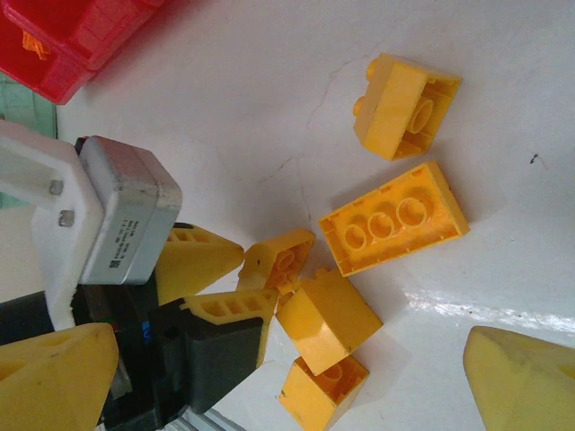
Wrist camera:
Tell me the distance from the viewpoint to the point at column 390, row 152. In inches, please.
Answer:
That's 4.9 inches.
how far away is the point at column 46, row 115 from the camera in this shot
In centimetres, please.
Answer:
Somewhere near 48.6 centimetres.
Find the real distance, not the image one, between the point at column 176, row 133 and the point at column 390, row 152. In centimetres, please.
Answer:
20.6 centimetres
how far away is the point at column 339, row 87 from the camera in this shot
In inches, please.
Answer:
Looks like 6.6 inches.
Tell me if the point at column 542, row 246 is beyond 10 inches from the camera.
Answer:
No.
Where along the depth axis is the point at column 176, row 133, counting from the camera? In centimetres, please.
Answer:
About 28.2 centimetres from the camera.
